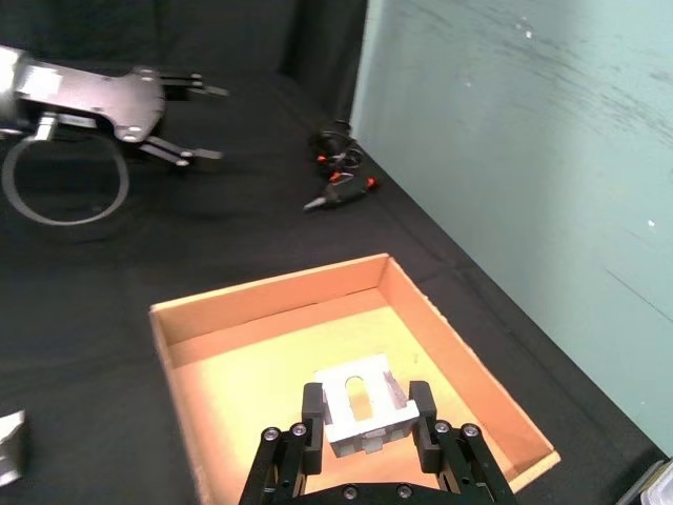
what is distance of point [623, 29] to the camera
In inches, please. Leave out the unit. 21.2
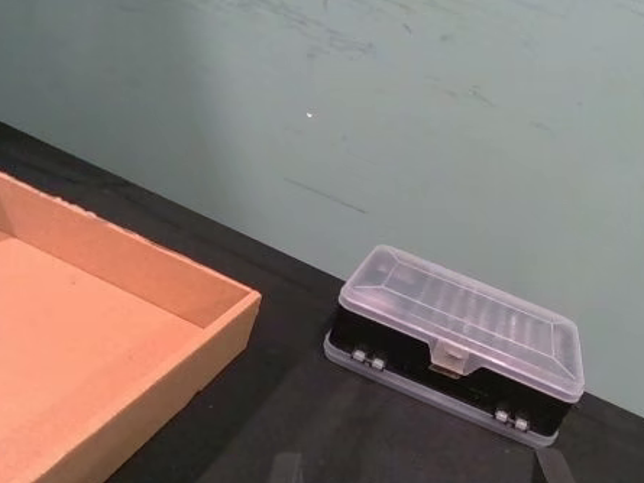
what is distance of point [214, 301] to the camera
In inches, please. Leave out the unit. 13.6
